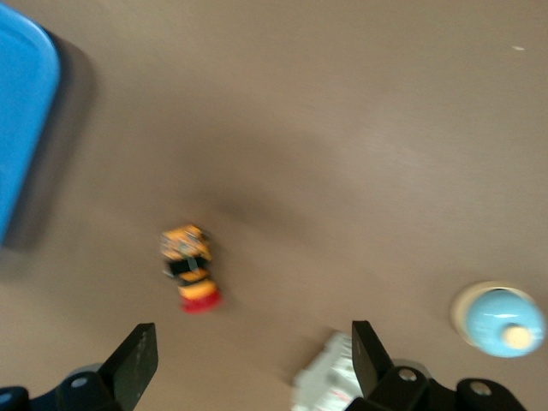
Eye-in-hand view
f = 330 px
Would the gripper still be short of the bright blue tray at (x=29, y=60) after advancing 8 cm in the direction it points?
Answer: yes
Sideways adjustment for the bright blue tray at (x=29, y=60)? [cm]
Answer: left by 21.5
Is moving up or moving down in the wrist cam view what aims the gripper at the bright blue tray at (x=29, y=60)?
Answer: up
